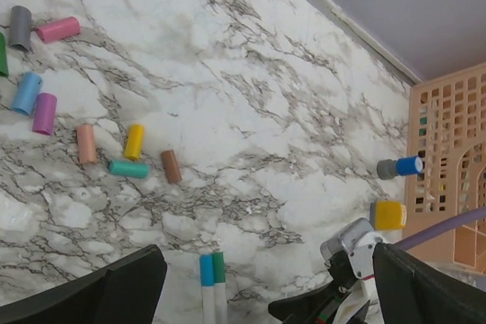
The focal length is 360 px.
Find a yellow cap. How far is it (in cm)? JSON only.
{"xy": [136, 130], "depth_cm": 31.5}
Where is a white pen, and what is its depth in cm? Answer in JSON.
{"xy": [207, 274], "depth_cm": 35.4}
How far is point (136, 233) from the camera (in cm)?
31.9
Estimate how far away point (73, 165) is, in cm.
28.9
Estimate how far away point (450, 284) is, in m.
0.098
